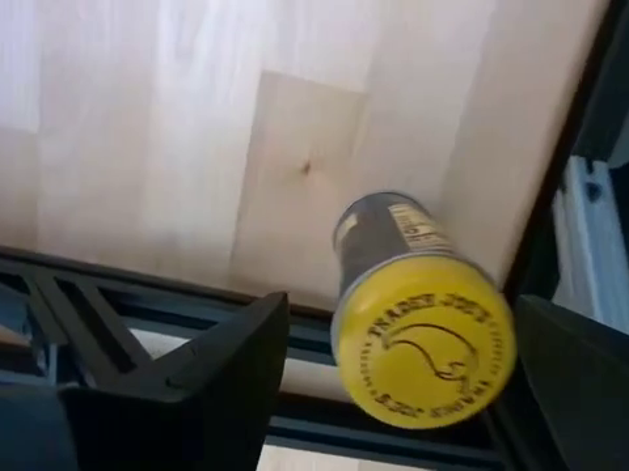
How much farther into the scene does pixel (463, 109) lie than pixel (591, 369), in cm? Roughly is fine.
12 centimetres
Depth estimate for pixel (554, 147), please. Report lengths in cm. Roughly is fine.
20 centimetres
Distance of pixel (434, 54) from the lens, in cm? Roughly is fine.
19 centimetres
How far do you reckon pixel (245, 79) is from pixel (591, 369), in cm? Roughly is fine.
17 centimetres
What's the depth to pixel (475, 356), in cm? Roughly is fine.
11 centimetres
How far into the scene is pixel (245, 79), counting from the camera, in cm? Roughly is fine.
19 centimetres
Please tell me the depth of pixel (320, 271) as seen from the camera. Report lengths in cm. Roughly is fine.
22 centimetres
Next, the distance between pixel (475, 356) and pixel (434, 54). Report lengths in cm. Roughly is fine.
14 centimetres
